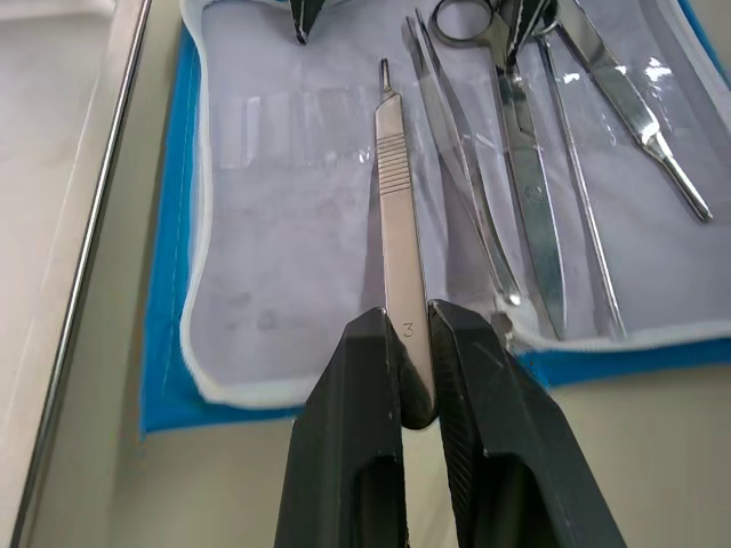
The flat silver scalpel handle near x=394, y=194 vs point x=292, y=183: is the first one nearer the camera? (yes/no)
Yes
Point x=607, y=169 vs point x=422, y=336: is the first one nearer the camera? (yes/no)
No
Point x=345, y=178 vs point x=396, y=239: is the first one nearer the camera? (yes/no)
No
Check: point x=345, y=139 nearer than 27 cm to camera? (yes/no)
Yes
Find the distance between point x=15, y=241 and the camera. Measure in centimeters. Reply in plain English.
In this image, the depth of point x=15, y=241 is roughly 16.0 cm.
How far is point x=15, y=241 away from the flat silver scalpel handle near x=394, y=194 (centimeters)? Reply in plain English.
distance from point x=15, y=241 to the flat silver scalpel handle near x=394, y=194 is roughly 14.0 cm
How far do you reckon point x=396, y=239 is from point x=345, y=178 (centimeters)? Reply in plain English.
The segment joining point x=396, y=239 and point x=345, y=178 has a length of 3.7 cm.
